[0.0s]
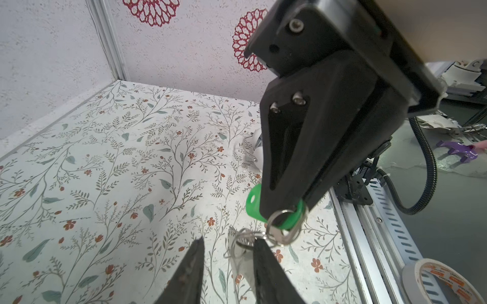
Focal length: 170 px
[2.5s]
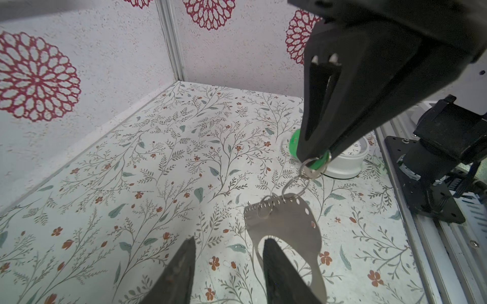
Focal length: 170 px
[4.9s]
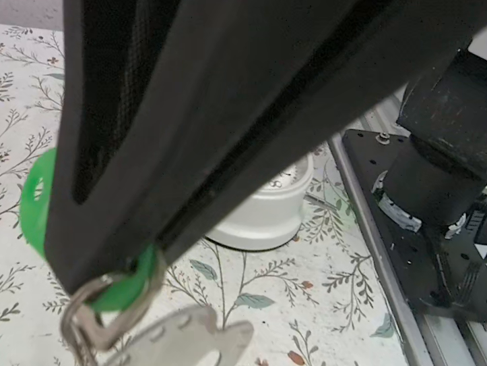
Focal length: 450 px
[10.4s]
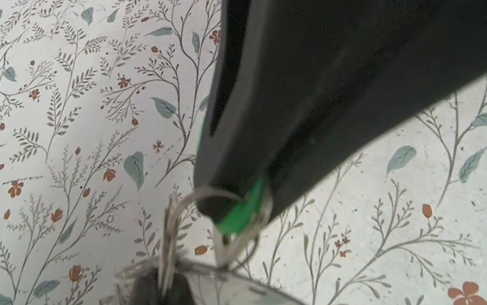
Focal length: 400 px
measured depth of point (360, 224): 29.9 cm
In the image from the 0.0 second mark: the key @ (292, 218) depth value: 8.4 cm
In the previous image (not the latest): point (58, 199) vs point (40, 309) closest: point (58, 199)
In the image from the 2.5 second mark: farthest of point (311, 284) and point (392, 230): point (392, 230)
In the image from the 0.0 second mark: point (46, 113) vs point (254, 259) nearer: point (254, 259)
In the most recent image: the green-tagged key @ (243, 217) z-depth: 8.3 cm
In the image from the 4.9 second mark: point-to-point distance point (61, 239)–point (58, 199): 0.8 cm
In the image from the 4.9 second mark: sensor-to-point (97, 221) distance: 7.4 cm
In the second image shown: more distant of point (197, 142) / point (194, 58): point (194, 58)
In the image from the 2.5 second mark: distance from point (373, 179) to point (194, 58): 72.0 cm
